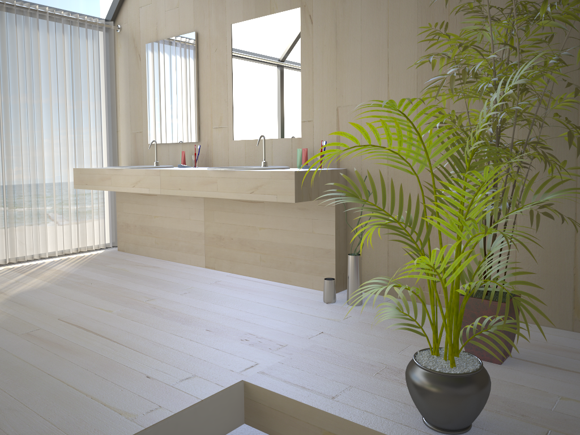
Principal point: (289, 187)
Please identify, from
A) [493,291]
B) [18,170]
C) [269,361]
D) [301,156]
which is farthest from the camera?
[18,170]

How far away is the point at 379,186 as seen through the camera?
9.96 ft

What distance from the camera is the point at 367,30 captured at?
9.94 feet

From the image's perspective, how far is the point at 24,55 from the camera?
400 cm

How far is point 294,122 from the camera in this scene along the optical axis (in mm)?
3420

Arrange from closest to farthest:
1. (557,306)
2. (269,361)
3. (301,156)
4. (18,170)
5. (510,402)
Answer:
(510,402) → (269,361) → (557,306) → (301,156) → (18,170)

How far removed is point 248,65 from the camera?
12.0ft

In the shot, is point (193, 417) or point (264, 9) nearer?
point (193, 417)

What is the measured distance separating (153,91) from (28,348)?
8.52 feet

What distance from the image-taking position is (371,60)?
9.92 ft

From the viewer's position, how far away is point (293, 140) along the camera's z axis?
3.43m

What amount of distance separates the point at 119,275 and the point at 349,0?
97.7 inches

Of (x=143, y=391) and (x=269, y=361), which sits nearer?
(x=143, y=391)

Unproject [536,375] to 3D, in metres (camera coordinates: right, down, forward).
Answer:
(0.95, 0.73, 1.94)

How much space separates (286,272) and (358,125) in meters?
2.08

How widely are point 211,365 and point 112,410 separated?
0.46 metres

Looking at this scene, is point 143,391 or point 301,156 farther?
point 301,156

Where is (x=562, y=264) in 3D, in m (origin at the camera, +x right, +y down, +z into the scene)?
(1.32, 0.37, 2.43)

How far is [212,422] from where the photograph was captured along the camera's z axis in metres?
1.80

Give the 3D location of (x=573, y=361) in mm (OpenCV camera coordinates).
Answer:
(1171, 717, 2070)

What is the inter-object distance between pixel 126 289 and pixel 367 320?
161 cm

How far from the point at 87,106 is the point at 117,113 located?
0.35 metres

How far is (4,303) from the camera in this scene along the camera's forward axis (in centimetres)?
297
